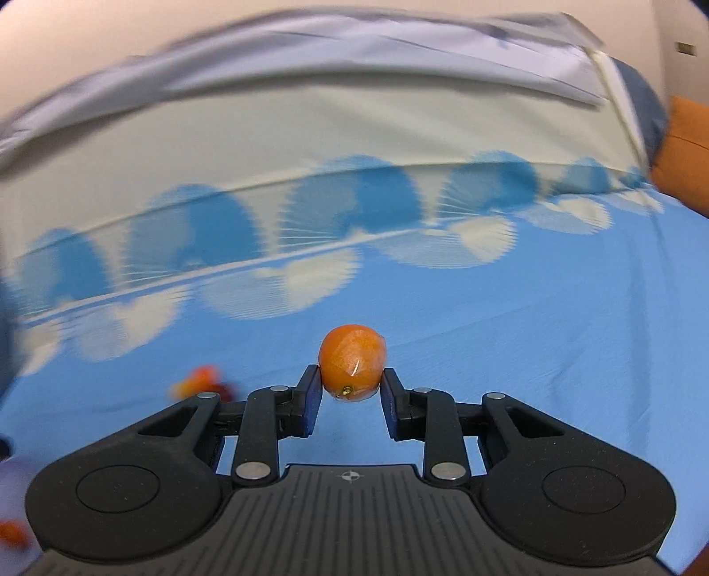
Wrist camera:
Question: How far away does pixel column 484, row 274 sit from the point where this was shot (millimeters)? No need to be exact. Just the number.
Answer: 461

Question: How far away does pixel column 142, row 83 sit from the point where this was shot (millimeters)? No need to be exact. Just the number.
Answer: 386

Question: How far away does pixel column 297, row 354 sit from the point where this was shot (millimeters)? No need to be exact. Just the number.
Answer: 383

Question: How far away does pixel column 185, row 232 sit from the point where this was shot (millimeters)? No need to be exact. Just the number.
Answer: 519

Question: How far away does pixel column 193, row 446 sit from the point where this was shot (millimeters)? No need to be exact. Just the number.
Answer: 62

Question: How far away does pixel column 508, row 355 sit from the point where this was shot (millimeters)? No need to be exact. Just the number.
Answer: 334

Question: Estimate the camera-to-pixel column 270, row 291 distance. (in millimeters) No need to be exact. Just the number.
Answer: 503

